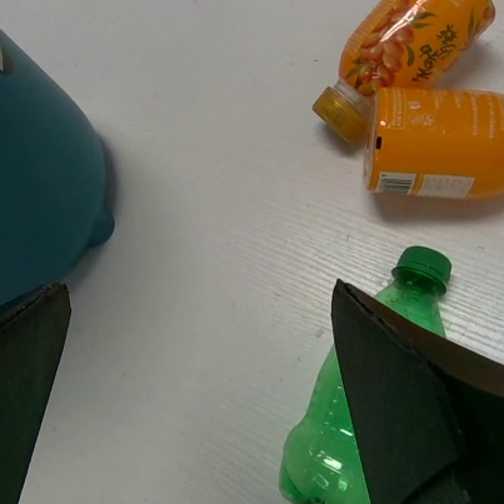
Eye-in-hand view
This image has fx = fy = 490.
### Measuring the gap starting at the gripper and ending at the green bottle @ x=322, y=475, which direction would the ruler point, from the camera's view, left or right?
right

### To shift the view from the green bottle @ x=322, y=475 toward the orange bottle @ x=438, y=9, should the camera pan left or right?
right

